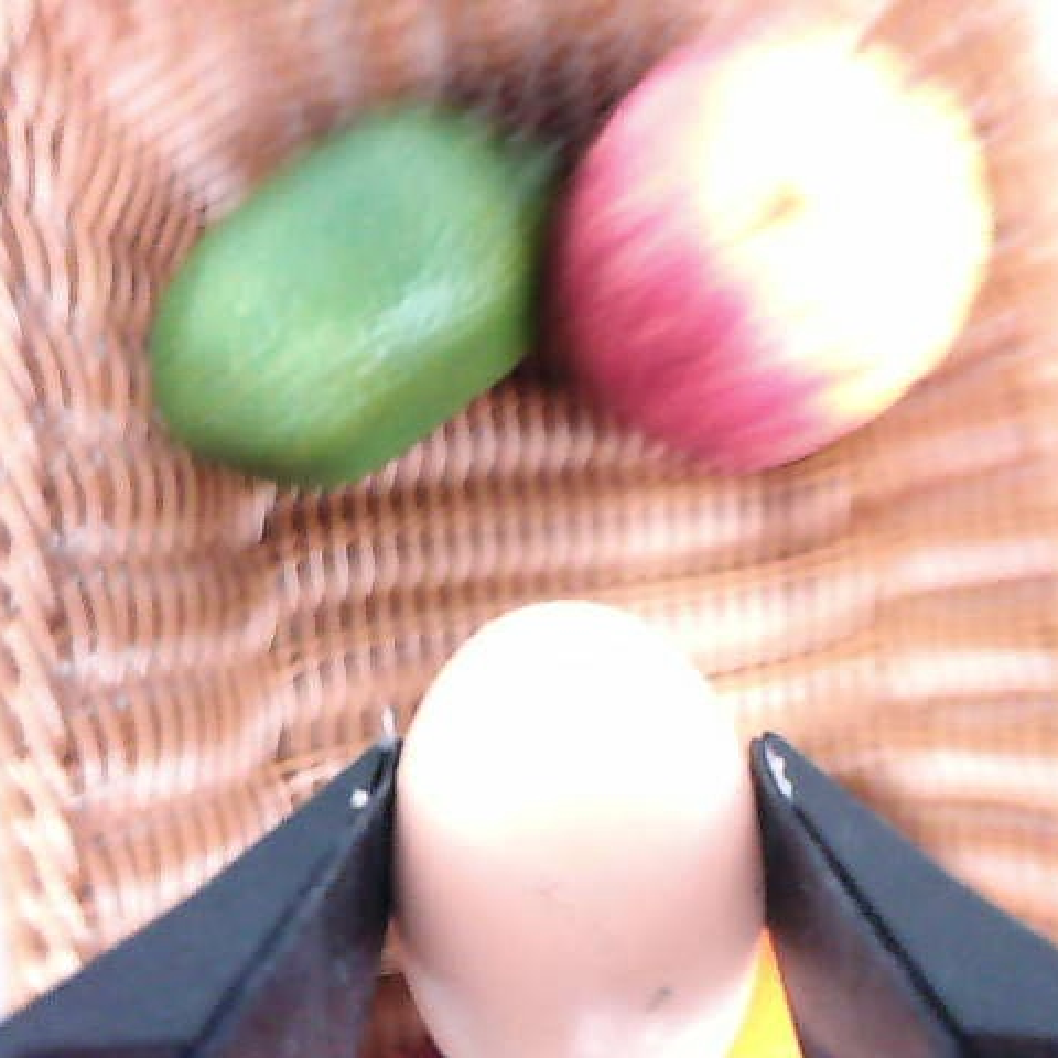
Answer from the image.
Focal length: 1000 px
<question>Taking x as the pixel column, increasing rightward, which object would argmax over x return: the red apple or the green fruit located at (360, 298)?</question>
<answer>the red apple</answer>
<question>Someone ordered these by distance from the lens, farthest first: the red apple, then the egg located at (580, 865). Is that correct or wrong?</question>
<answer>correct</answer>
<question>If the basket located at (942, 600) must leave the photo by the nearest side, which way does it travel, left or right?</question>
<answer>right</answer>
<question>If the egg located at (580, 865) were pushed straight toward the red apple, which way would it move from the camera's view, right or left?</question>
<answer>right</answer>
